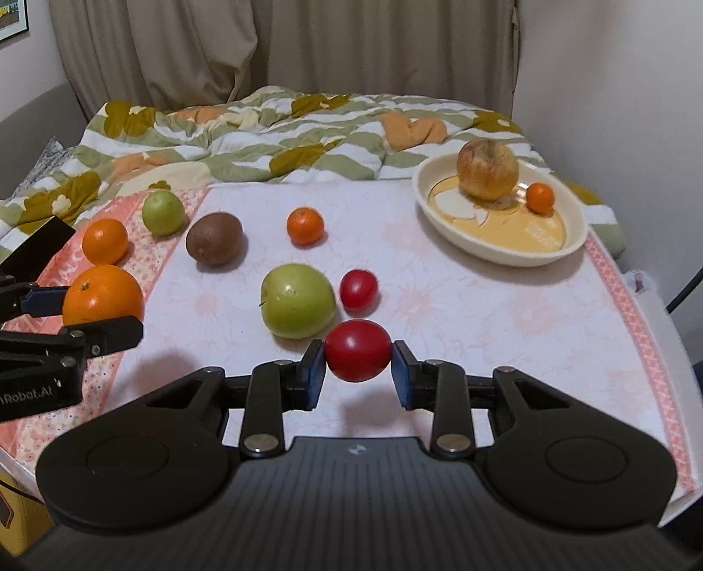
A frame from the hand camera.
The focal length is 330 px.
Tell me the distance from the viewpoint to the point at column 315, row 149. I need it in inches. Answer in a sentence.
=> From the viewpoint of this photo, the point at column 315, row 149 is 31.8 in away.
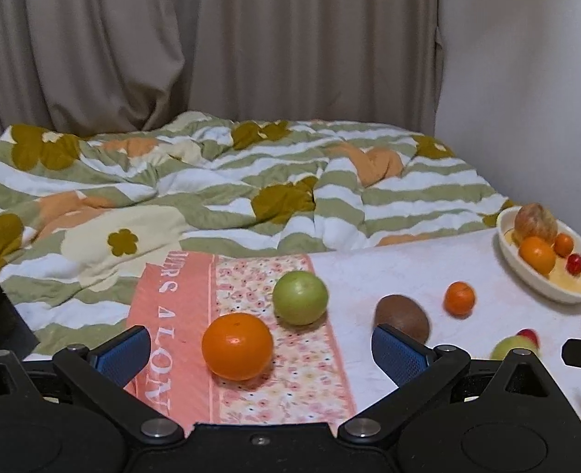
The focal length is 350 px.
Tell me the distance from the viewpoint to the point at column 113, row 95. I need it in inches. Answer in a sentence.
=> From the viewpoint of this photo, the point at column 113, row 95 is 44.6 in away.
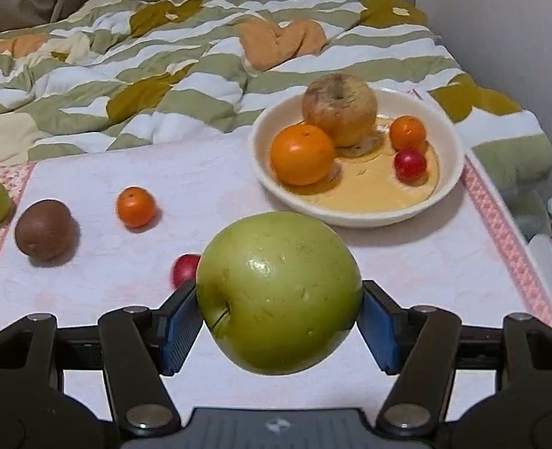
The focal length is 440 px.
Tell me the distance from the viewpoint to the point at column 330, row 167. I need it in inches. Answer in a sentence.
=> From the viewpoint of this photo, the point at column 330, row 167 is 14.9 in away.
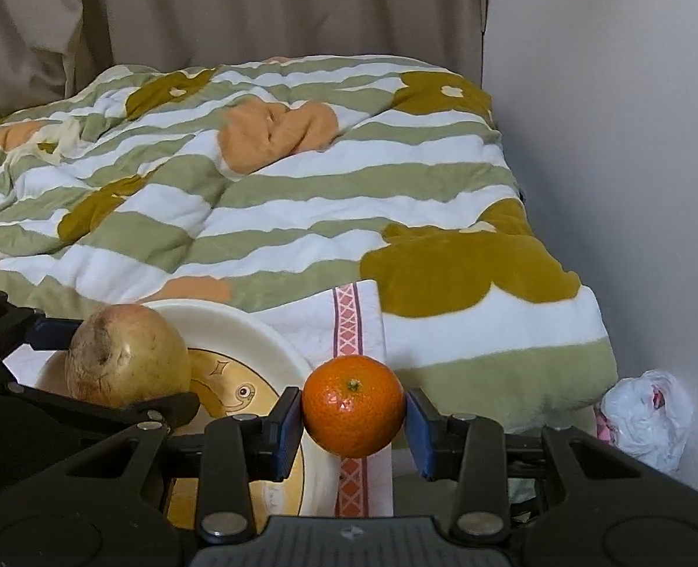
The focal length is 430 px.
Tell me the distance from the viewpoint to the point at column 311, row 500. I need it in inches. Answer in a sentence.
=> From the viewpoint of this photo, the point at column 311, row 500 is 7.4 in away.
